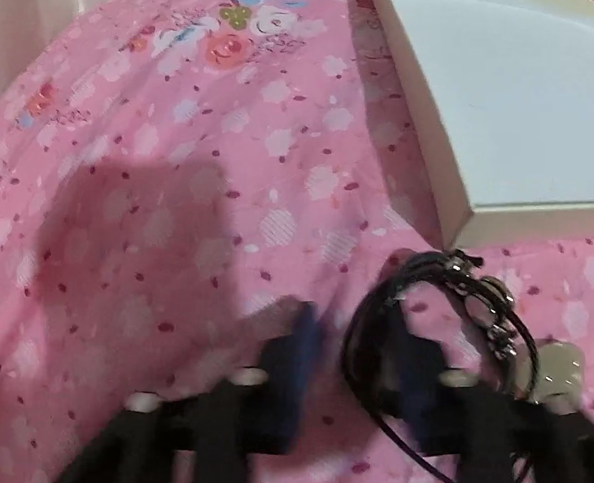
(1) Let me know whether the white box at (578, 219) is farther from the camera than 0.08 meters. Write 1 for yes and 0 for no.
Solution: 1
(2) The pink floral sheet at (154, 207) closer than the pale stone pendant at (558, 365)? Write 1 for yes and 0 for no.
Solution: 0
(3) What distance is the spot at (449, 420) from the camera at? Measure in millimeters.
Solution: Roughly 68 millimeters.
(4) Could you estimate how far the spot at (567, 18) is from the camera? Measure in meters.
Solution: Its depth is about 0.214 meters.
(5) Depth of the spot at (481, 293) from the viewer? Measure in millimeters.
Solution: It's about 117 millimeters away.
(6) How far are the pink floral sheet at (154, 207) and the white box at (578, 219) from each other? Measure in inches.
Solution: I'd say 7.3 inches.
